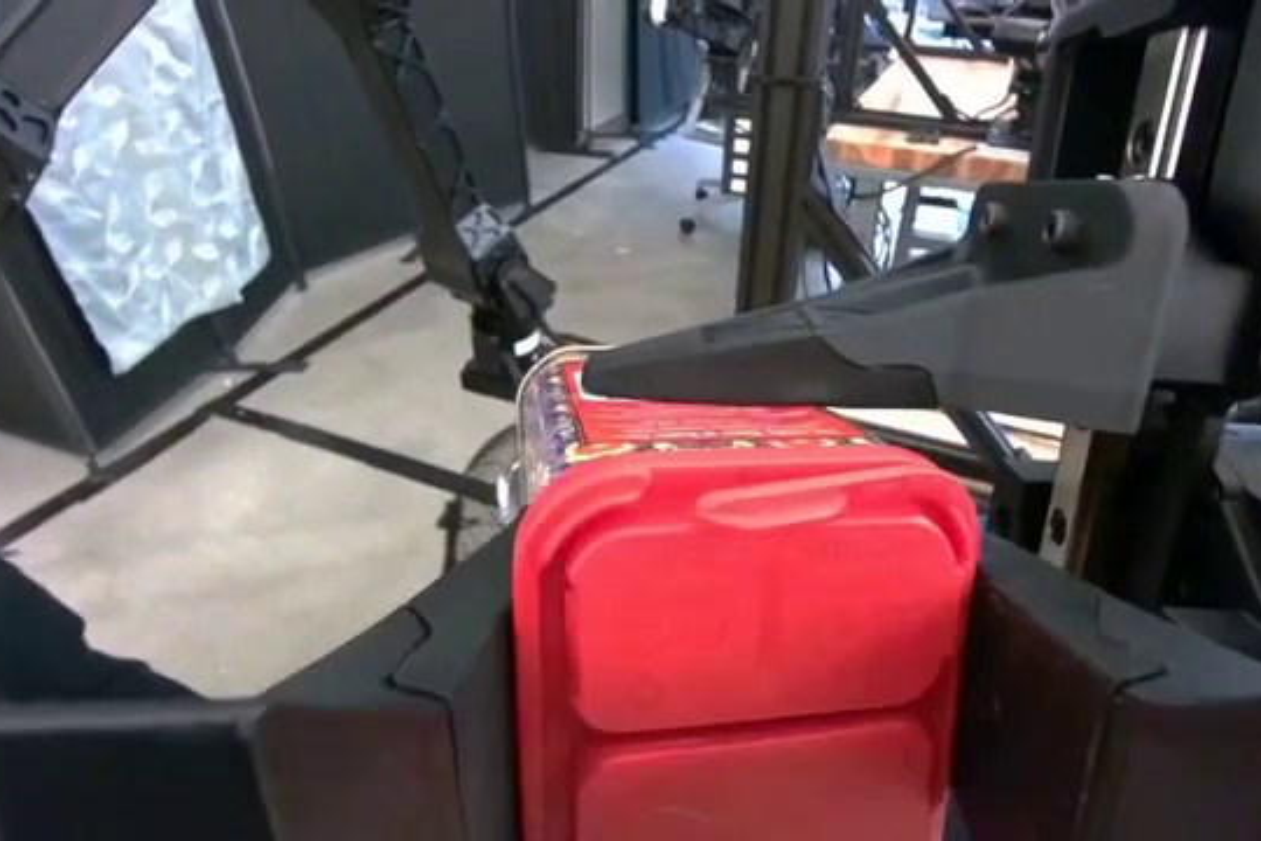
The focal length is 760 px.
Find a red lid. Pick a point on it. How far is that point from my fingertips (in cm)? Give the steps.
Where the fingertips would meet: pixel (746, 547), depth ≈ 10.9 cm
Red lid: pixel (734, 631), depth ≈ 7.5 cm
Forward = object depth − fingertip depth = 7.5 − 10.9 = -3.4 cm
Right of the fingertips ≈ -0.4 cm
Down from the fingertips ≈ 0.2 cm
Distance = √(forward² + right² + down²) = √((-3.4)² + (-0.4)² + 0.2²) = 3.4 cm
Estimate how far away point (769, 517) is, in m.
0.07
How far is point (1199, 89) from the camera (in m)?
0.10
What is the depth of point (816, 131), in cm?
47.7
